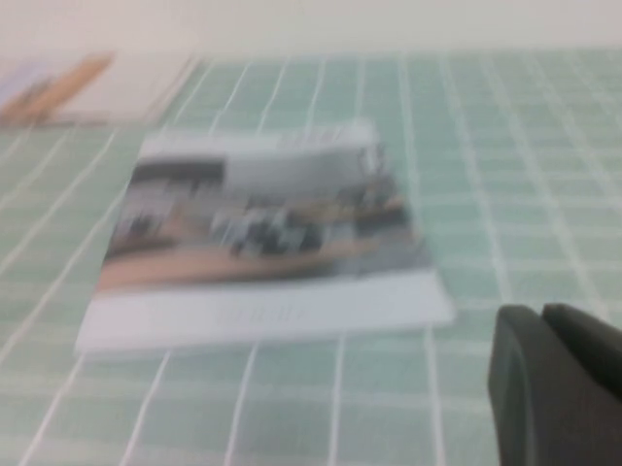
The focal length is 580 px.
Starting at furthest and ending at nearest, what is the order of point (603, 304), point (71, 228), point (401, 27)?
point (401, 27) → point (71, 228) → point (603, 304)

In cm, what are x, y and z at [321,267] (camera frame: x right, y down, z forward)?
(1.3, 1.4, 38.5)

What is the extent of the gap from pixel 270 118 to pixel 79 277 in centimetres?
28.2

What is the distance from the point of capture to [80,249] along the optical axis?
42.2 centimetres

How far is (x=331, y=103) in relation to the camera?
628 mm

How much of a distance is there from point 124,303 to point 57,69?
52.3cm

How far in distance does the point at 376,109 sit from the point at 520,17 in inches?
9.77

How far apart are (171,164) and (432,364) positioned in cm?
30.3

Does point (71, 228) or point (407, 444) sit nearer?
point (407, 444)

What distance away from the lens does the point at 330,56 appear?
75.3 centimetres

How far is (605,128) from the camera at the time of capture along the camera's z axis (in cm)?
54.2

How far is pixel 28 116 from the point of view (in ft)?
2.088

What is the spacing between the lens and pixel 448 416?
0.935 feet

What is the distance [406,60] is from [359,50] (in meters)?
0.066

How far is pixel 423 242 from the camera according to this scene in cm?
40.5

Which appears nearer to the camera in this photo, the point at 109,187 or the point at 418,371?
the point at 418,371

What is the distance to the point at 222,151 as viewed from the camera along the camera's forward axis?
533mm

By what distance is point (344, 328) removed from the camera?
33.8cm

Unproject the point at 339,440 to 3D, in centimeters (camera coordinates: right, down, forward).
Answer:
(1.8, 9.2, 27.7)

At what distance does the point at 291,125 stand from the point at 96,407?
36.0 centimetres

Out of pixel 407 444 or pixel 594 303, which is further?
pixel 594 303

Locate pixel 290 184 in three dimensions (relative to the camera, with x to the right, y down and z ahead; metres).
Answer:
(-0.010, -0.050, 0.480)

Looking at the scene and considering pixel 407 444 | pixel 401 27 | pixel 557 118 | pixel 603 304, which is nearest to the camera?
pixel 407 444
